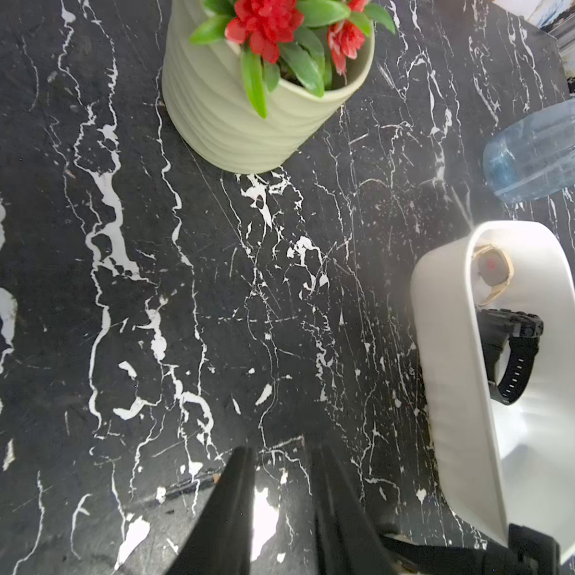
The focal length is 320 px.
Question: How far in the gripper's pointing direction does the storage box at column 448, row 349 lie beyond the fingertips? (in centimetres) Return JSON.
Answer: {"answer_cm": 13.7}

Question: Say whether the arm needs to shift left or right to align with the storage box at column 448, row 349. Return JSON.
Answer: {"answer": "right"}

